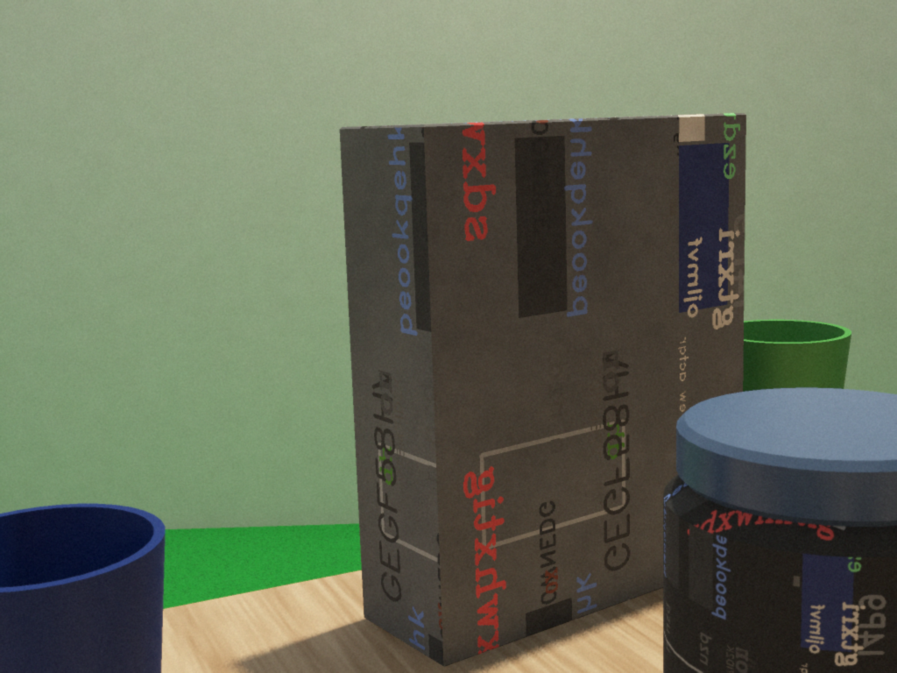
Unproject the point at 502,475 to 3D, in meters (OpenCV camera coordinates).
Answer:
(0.021, 0.053, 0.447)

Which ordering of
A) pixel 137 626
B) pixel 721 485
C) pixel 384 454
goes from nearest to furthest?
pixel 721 485 → pixel 137 626 → pixel 384 454

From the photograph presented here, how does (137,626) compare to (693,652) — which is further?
(137,626)

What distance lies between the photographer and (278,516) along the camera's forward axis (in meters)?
3.204

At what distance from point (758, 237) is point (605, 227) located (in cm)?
271.1

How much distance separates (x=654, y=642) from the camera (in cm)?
45.7

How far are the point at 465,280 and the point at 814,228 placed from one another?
9.207 feet

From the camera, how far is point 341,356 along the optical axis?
10.239 ft

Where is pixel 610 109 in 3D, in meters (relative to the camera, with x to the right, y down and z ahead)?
(0.415, -0.584, 2.999)

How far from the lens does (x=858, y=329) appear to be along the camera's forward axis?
10.173ft

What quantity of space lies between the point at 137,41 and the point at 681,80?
4.563 ft

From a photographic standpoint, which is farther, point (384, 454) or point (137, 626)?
point (384, 454)

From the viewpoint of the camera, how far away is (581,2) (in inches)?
116.19

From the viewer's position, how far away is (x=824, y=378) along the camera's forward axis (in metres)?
0.552

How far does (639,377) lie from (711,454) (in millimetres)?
215

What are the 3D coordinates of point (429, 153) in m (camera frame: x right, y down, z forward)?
(-0.007, -0.064, 0.408)

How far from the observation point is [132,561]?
0.295 meters

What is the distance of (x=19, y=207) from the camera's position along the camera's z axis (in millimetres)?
3053

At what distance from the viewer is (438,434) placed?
1.398 ft

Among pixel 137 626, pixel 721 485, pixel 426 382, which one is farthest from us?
pixel 426 382

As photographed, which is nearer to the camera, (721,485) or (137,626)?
(721,485)

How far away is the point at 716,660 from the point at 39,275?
3.045 m

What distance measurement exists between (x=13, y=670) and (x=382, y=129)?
8.95 inches
